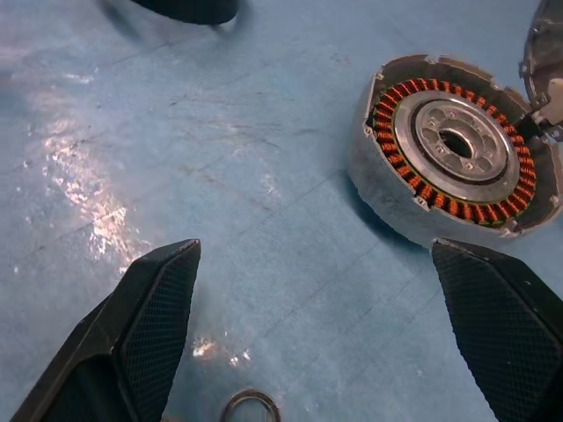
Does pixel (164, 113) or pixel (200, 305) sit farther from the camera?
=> pixel (164, 113)
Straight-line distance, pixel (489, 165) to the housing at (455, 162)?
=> 1.8 centimeters
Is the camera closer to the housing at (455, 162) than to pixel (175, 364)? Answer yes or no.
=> no
